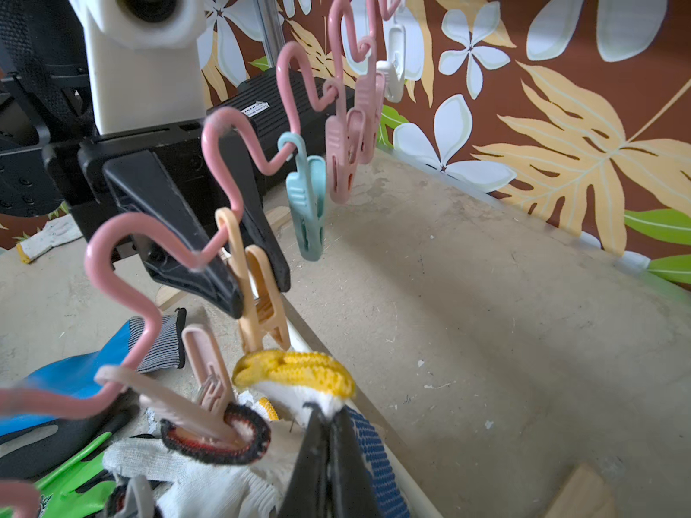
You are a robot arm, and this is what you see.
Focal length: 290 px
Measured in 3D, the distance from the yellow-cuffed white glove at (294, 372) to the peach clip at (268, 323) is 3.8 cm.
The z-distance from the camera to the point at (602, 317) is 31.0 cm.
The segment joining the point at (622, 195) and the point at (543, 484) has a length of 28.9 cm.
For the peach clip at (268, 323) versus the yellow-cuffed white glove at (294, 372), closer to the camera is the yellow-cuffed white glove.
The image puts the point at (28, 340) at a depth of 37.1 cm.
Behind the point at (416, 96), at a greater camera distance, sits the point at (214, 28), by 11.6 cm.
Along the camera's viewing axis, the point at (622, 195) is 33.7 cm out.
